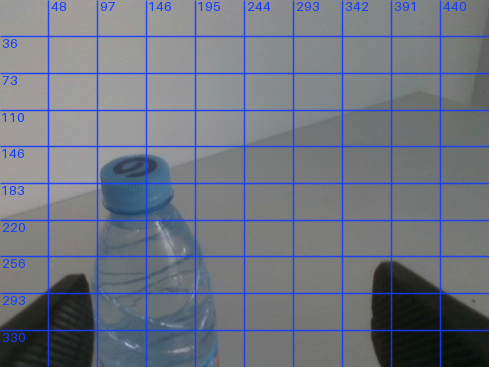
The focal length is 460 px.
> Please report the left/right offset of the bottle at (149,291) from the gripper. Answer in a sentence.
The off-center distance of the bottle at (149,291) from the gripper centerline is 3.8 centimeters left.
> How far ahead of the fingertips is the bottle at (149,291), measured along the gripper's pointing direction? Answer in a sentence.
Moving straight along its axis, the tool tip reaches the level of the bottle at (149,291) after 8.5 centimeters.
